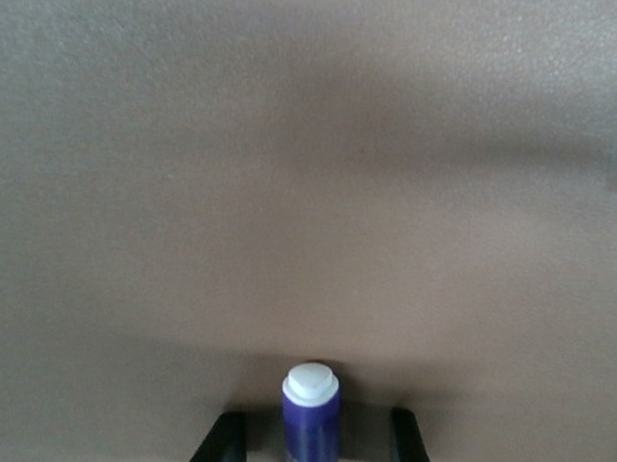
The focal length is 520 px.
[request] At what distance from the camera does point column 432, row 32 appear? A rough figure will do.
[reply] 116 mm.
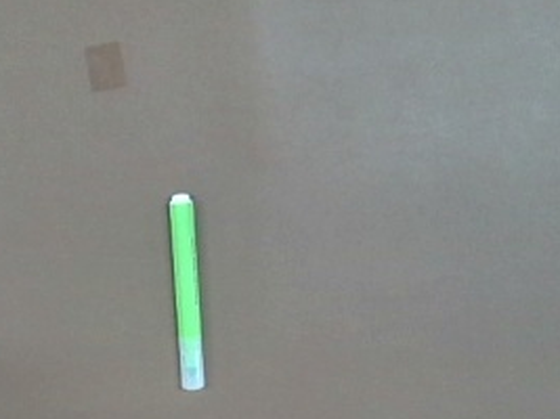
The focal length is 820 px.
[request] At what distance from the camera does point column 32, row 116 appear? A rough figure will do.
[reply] 538 mm.
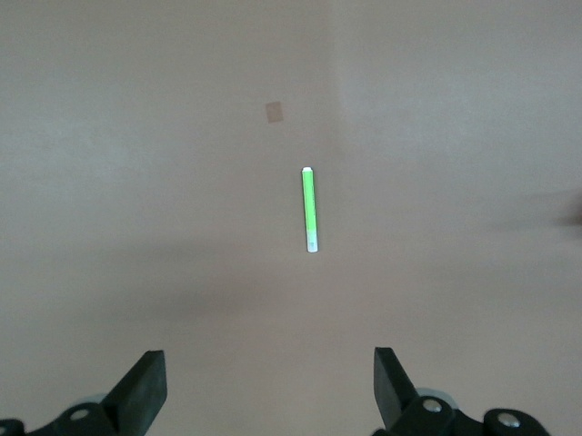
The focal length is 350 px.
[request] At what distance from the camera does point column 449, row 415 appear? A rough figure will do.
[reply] 99 mm.
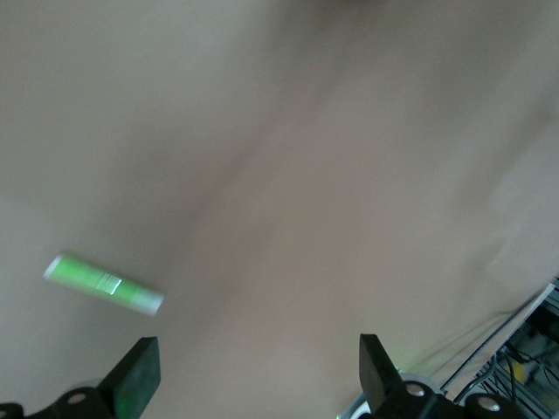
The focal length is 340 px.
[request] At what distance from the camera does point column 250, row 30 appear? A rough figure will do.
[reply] 368 mm.
